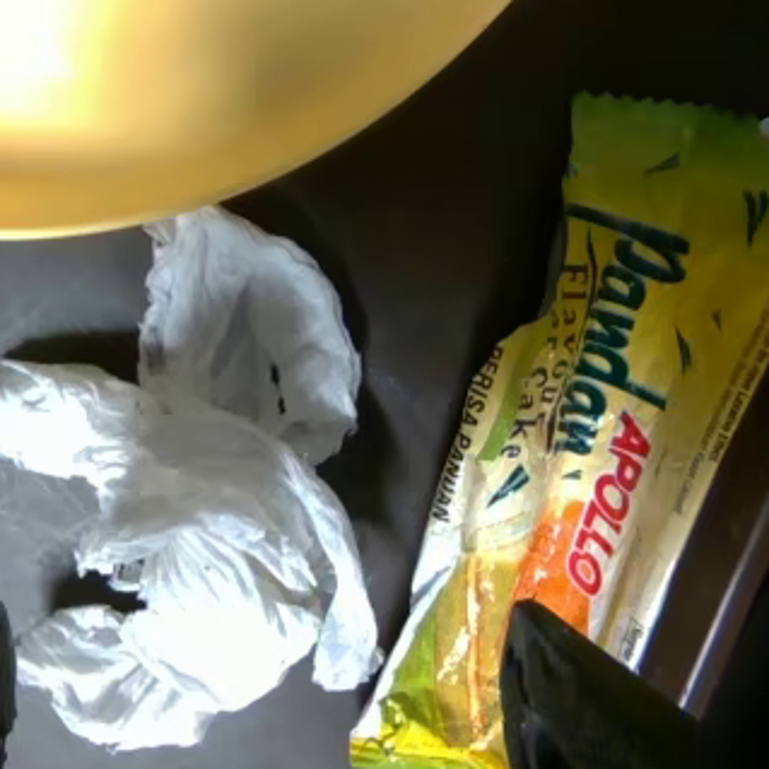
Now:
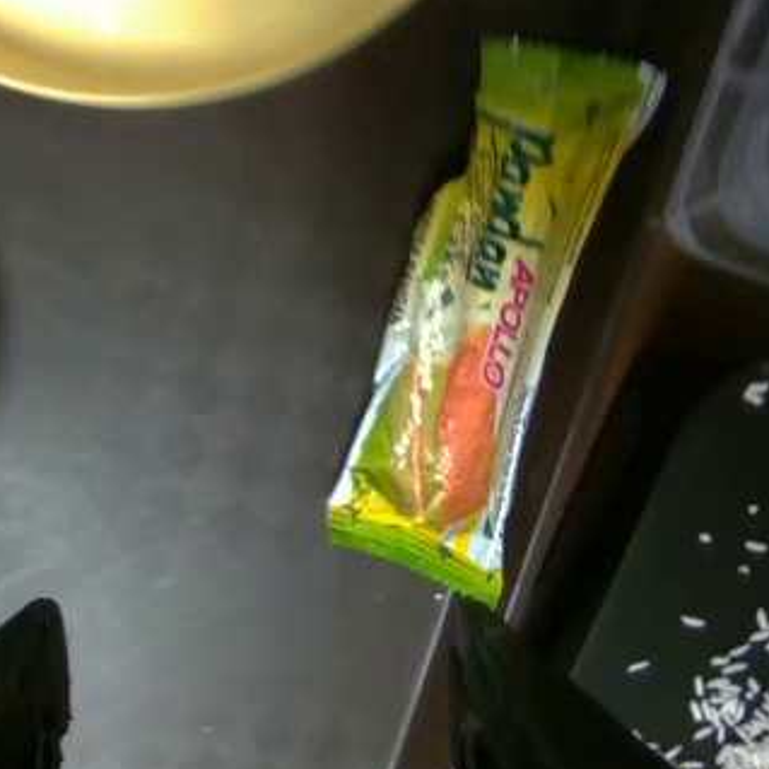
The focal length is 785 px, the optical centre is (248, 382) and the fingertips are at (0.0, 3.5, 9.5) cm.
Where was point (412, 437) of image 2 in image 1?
[468, 646]
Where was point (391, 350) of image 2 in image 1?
[436, 553]
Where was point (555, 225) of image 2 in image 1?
[688, 379]
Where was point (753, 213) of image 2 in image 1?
out of view
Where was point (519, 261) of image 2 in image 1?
[627, 419]
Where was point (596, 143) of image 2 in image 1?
[766, 271]
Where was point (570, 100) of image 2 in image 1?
[714, 186]
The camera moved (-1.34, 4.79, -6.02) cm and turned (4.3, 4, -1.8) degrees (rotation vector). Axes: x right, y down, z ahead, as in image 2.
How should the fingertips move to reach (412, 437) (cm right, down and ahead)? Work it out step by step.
Same point in image 1: (468, 646)
Lens distortion: small
Corrected for the turn = (468, 646) rotated by (-4.3, -4, 1.8) degrees = (406, 714)
Disparity in y = 714 − 437 = 277 px
Pixels from centre = 714 − 382 = 332 px
Depth = (focal length × move down − pixels from centre × move ahead) / disparity = (785 × 4.79 − 332 × (-6.02)) / 277 = (3760.15 − (-1998.64)) / 277 = 5758.79 / 277 = 20.8 cm
Right of the camera = (x − centre x) × depth / focal length = (412 − 248) × 20.8 / 785 = 4.3 cm
Down from the camera = (y − centre y) × depth / focal length = (437 − 382) × 20.8 / 785 = 1.5 cm
Offset = (right, down, depth) − fingertips = (4.3, 1.5, 20.8) − (0.0, 3.5, 9.5) = (4.3, -2.0, 11.3) cm
Between the fingers? no
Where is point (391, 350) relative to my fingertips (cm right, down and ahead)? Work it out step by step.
Same point in image 1: (436, 553)
Lens distortion: small
Corrected for the turn = (436, 553) rotated by (-4.3, -4, 1.8) degrees = (376, 618)
Disparity in y = 618 − 350 = 268 px
Pixels from centre = 618 − 382 = 236 px
Depth = (focal length × move down − pixels from centre × move ahead) / disparity = (785 × 4.79 − 236 × (-6.02)) / 268 = (3760.15 − (-1420.72)) / 268 = 5180.87 / 268 = 19.3 cm
Right of the camera = (x − centre x) × depth / focal length = (391 − 248) × 19.3 / 785 = 3.5 cm
Down from the camera = (y − centre y) × depth / focal length = (350 − 382) × 19.3 / 785 = -0.8 cm
Offset = (right, down, depth) − fingertips = (3.5, -0.8, 19.3) − (0.0, 3.5, 9.5) = (3.5, -4.3, 9.8) cm
Between the fingers? no
